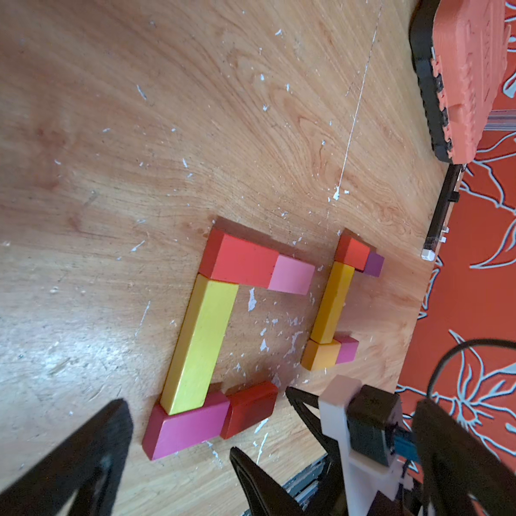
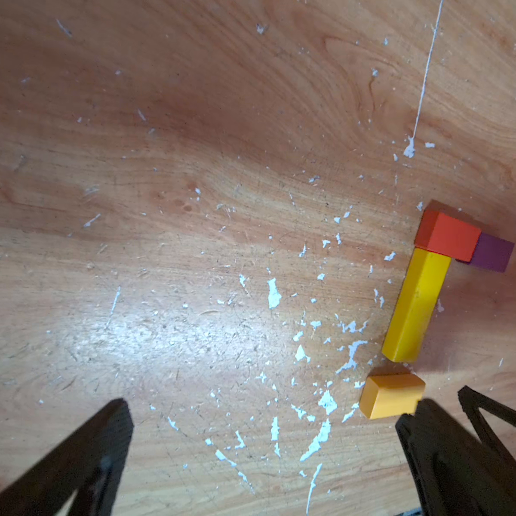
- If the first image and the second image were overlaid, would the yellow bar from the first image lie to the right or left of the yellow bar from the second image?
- left
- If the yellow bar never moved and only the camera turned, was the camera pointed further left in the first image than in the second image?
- no
